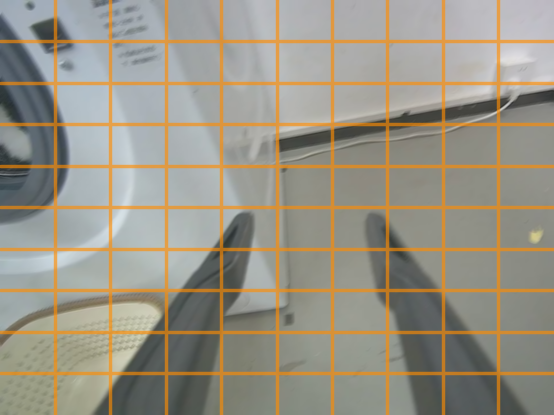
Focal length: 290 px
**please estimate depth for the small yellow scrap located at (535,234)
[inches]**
19.9 inches

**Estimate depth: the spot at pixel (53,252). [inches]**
15.9 inches

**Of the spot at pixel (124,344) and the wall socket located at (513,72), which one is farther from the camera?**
The wall socket located at (513,72)

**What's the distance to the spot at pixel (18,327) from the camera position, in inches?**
17.9 inches

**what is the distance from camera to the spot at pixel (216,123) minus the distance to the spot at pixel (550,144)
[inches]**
-14.9 inches

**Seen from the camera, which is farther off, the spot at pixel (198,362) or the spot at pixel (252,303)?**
The spot at pixel (252,303)

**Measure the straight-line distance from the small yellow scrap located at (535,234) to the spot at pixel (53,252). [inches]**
32.5 inches

